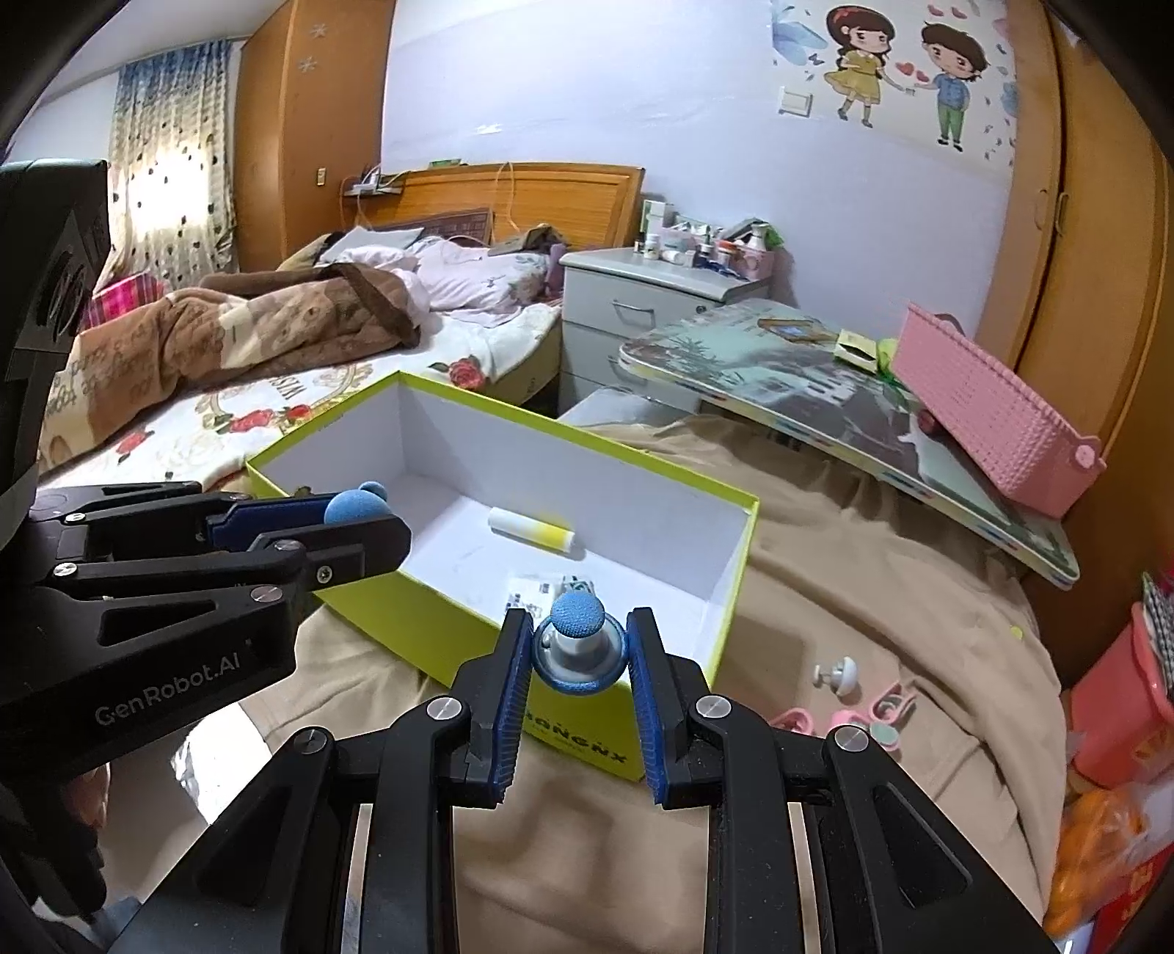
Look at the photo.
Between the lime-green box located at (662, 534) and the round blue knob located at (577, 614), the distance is 19.7 cm.
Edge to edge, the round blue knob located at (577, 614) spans 1.3 cm.
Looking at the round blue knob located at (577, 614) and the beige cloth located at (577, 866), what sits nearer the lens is the round blue knob.
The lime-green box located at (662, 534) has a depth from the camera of 29.3 cm.
